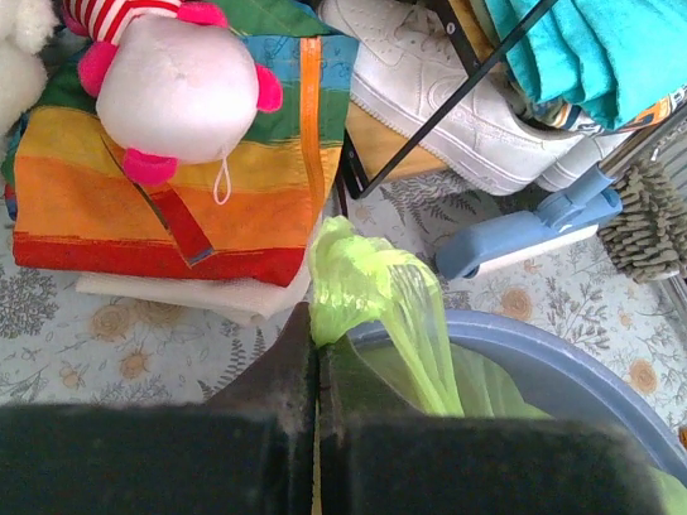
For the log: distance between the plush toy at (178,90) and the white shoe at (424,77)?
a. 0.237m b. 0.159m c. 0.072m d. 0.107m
a
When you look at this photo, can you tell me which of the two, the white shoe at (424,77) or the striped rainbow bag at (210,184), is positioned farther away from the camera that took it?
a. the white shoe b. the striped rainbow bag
a
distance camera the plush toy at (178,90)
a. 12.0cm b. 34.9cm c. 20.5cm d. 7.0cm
b
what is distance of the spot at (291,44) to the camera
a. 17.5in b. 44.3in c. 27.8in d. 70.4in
a
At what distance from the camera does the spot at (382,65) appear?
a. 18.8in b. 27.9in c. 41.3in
a
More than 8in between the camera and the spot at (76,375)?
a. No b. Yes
b
